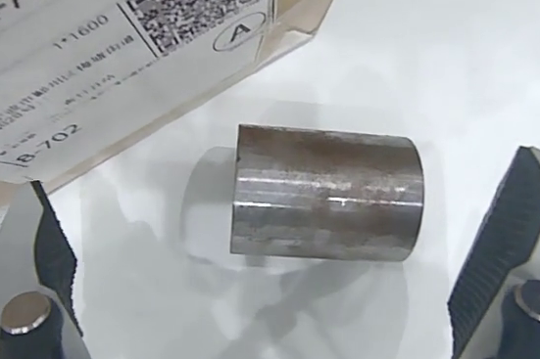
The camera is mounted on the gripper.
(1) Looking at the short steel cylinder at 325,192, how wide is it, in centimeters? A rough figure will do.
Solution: 4
